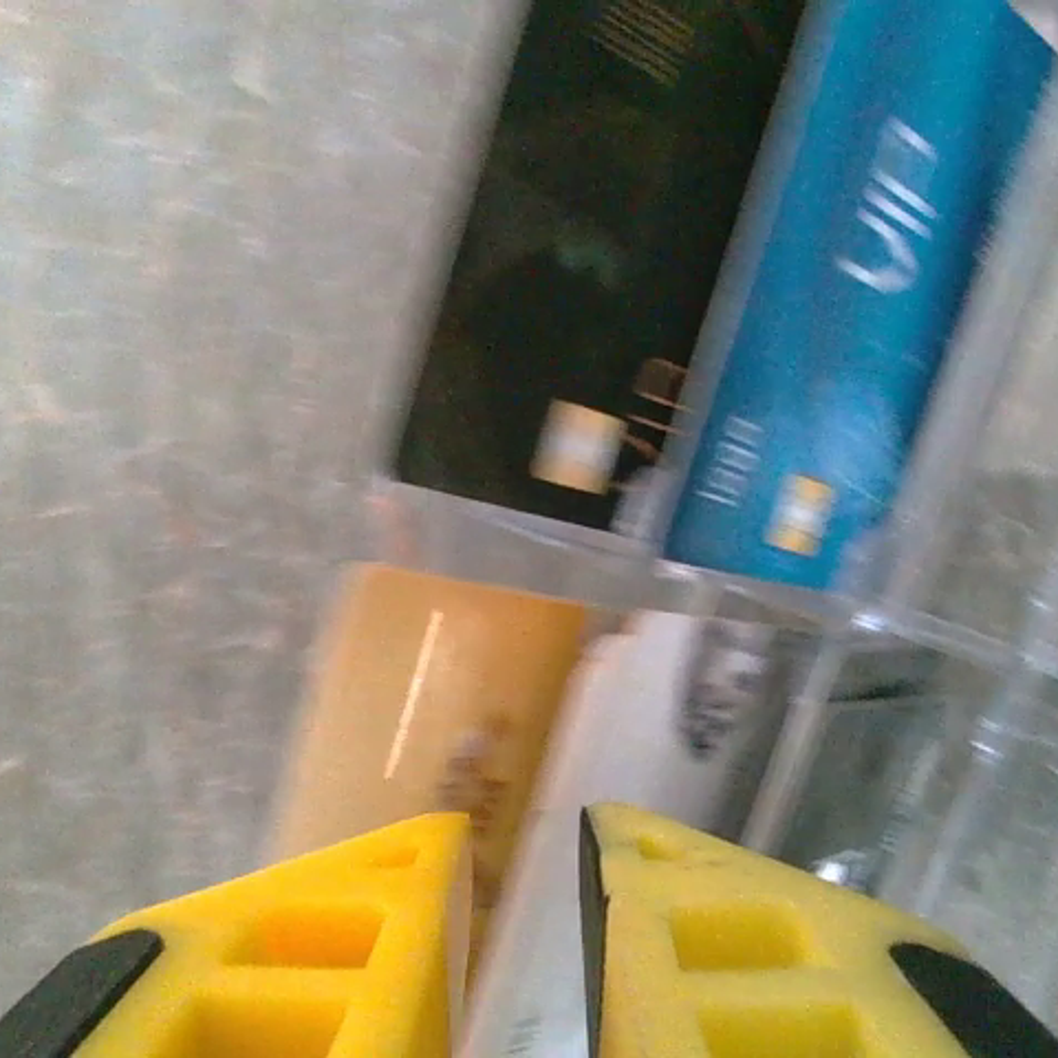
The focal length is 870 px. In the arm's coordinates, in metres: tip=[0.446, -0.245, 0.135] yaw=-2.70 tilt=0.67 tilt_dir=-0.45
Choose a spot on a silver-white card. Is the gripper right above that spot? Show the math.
Silver-white card: at (668, 730)
Going straight down, the gripper lands at: (598, 798)
Gap right in the image: about 0.007 m
Gap up in the image: about 0.008 m
Image right, in the arm's axes = (cos(yaw), sin(yaw)) = (cos(-2.70), sin(-2.70)) = (-0.904, -0.427)
Image up, in the arm's axes = (-sin(yaw), cos(yaw)) = (0.427, -0.904)
Move = gap right * image right + gap up * image up = 0.007 * (-0.904, -0.427) + 0.008 * (0.427, -0.904) = (-0.003, -0.010) m
Target = tip + move = (0.446, -0.245) + (-0.003, -0.010) = (0.443, -0.255) m
Length of the move = sqrt((-0.003)^2 + (-0.010)^2) = 0.010 m
Lined up (within 0.02 m)? 0.010 < 0.02, so yes
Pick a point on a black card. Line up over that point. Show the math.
Black card: at (580, 245)
Going straight down, the gripper lands at: (598, 798)
Gap right in the image: about 0.003 m
Gap up in the image: about 0.072 m
Image right, in the arm's axes = (cos(yaw), sin(yaw)) = (cos(-2.70), sin(-2.70)) = (-0.904, -0.427)
Image up, in the arm's axes = (-sin(yaw), cos(yaw)) = (0.427, -0.904)
Move = gap right * image right + gap up * image up = 0.003 * (-0.904, -0.427) + 0.072 * (0.427, -0.904) = (0.028, -0.066) m
Target = tip + move = (0.446, -0.245) + (0.028, -0.066) = (0.474, -0.311) m
Length of the move = sqrt(0.028^2 + (-0.066)^2) = 0.072 m
Lined up to begin with (within 0.02 m)? 0.072 >= 0.02, so no
